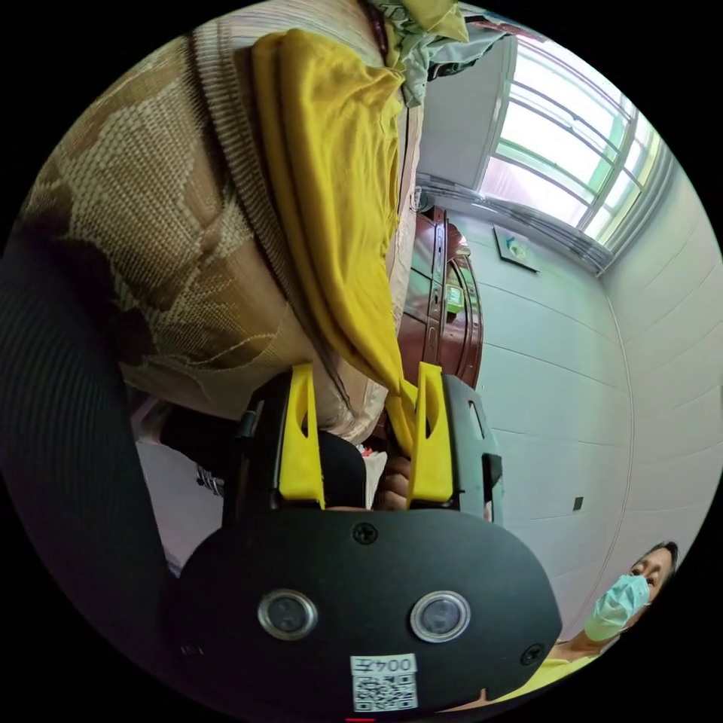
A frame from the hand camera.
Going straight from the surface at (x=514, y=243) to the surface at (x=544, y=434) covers 6.9ft.
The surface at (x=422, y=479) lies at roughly 0.2ft from the camera.
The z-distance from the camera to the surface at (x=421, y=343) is 3.8ft.
